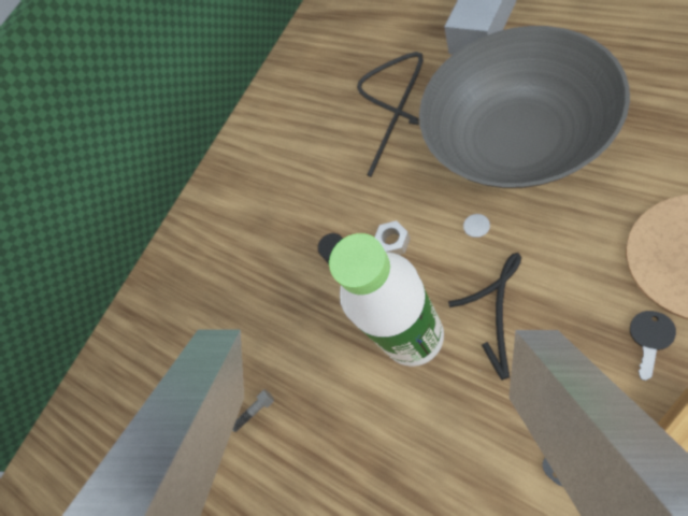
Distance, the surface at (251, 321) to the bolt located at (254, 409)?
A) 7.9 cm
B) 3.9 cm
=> A
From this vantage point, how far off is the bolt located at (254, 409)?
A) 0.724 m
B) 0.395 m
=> B
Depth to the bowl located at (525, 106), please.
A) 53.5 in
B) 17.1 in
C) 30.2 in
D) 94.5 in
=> B
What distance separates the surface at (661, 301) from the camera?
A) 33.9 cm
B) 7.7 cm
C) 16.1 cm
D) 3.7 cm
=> A
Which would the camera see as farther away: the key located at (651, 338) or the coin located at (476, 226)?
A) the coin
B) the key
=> A
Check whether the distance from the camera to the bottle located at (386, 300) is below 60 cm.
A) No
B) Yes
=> B
